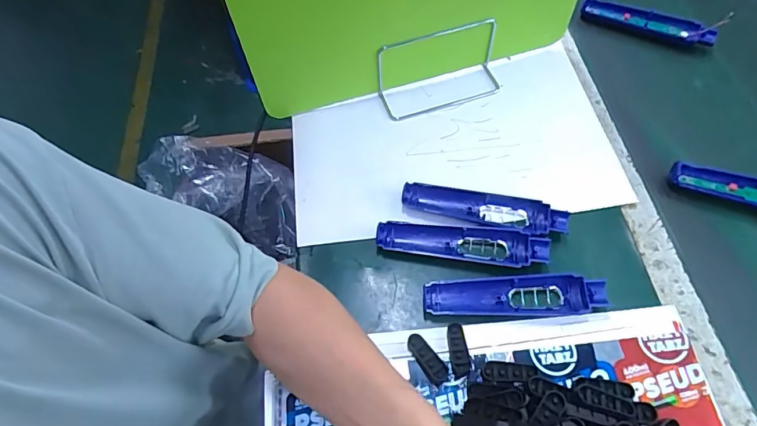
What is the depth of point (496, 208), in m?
0.487
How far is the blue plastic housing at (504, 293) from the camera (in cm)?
44.3
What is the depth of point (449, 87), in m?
0.530
